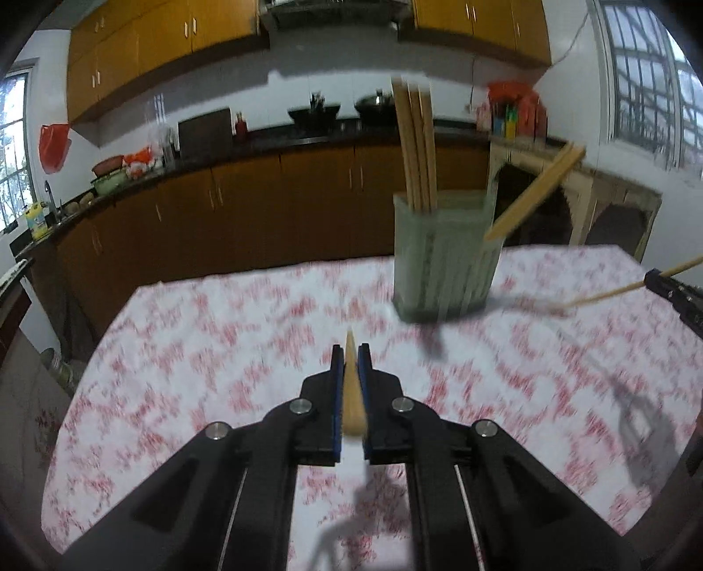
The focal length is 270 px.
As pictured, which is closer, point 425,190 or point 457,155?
point 425,190

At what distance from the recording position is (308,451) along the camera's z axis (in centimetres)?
6.5

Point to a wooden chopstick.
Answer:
(352, 396)

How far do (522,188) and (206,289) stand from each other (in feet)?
5.74

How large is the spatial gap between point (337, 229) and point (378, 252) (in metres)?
0.29

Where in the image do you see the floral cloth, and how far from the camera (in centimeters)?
[218,334], 32.4 centimeters

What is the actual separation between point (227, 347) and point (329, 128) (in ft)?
4.75

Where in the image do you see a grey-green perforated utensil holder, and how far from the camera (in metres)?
(444, 259), 0.277 metres

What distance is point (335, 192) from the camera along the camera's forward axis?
4.489ft

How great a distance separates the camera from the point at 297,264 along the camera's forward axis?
62.95 inches

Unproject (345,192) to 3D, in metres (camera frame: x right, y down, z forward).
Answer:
(-0.031, -0.489, 1.375)

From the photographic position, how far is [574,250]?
0.47m

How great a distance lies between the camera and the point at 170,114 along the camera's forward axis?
1.36 m

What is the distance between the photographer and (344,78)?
144.2 centimetres

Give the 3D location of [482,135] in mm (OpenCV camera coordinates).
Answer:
(803, -922, 1340)

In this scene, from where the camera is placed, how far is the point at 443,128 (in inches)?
63.15

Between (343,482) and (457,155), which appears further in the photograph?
(457,155)

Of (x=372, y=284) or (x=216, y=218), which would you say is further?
(x=216, y=218)

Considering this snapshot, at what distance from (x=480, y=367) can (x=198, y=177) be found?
149.5cm

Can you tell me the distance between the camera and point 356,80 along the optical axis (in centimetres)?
145.9
